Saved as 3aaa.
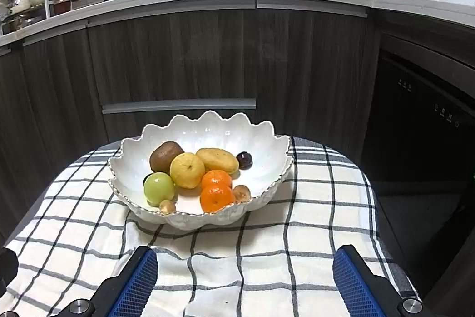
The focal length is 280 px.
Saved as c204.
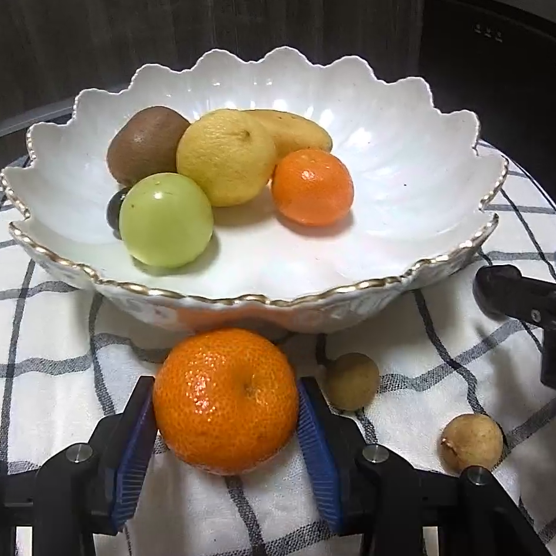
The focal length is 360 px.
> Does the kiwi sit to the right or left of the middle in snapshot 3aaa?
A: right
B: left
B
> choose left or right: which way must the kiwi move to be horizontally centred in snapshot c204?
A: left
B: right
B
